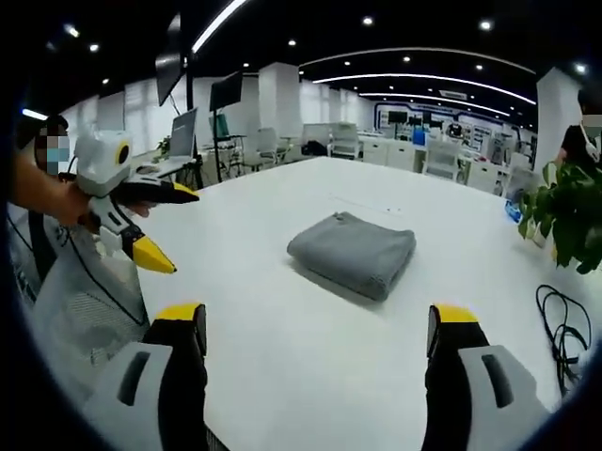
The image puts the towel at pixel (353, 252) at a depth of 299 mm.
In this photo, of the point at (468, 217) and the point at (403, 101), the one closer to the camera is the point at (468, 217).
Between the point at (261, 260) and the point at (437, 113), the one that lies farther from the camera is the point at (437, 113).
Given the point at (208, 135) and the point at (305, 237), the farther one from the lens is the point at (208, 135).
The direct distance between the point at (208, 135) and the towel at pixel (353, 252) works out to 4939 mm.
